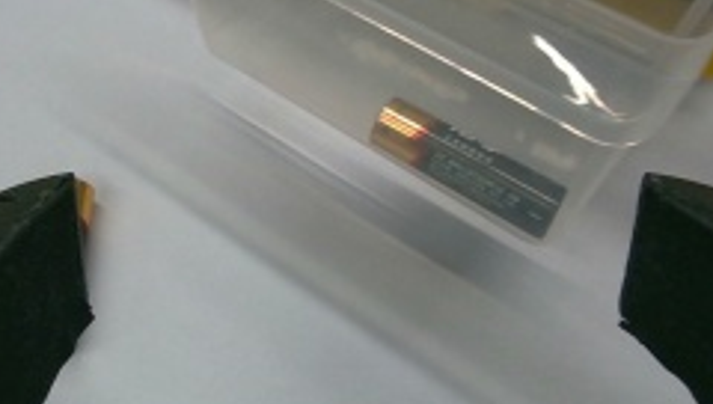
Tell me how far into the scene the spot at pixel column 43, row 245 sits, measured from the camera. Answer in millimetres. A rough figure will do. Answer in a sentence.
It's roughly 79 millimetres from the lens.

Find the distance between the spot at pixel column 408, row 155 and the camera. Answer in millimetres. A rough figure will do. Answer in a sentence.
That's 164 millimetres.

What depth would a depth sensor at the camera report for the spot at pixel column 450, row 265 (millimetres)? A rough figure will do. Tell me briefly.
184 millimetres from the camera.

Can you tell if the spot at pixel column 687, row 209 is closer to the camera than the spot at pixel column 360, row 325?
yes

